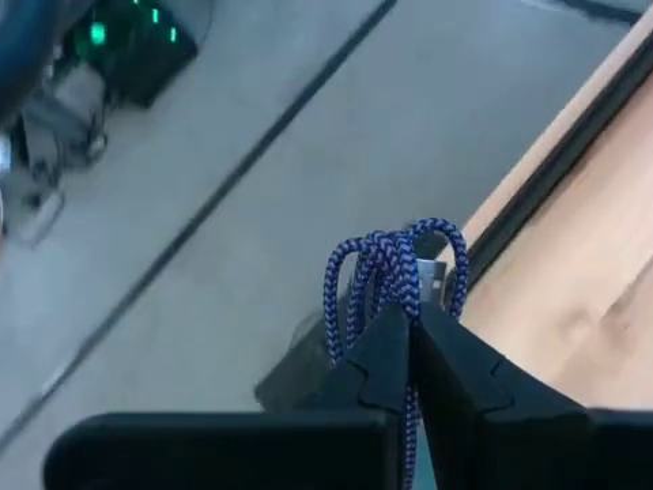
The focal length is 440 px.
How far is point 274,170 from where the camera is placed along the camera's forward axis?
1884 mm

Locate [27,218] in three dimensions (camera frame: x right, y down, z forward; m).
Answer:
(-1.731, -0.154, 2.746)

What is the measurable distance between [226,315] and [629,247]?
151.8cm

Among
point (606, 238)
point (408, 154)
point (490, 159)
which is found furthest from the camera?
point (408, 154)

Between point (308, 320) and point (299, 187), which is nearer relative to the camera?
point (308, 320)

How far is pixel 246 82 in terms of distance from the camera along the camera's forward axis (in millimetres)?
2245

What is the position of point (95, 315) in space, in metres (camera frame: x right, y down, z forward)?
(-1.028, 0.316, 2.083)

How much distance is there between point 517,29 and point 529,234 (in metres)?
1.524

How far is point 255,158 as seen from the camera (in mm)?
1980

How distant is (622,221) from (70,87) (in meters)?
3.073

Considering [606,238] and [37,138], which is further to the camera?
[37,138]

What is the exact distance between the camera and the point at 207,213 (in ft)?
6.520

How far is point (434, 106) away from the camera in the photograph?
5.274ft

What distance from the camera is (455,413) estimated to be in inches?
2.67

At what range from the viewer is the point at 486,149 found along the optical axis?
4.685 feet

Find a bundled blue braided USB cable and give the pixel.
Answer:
[389, 272]

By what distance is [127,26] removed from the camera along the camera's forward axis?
241.6 centimetres

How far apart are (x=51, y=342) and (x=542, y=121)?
2.287 meters
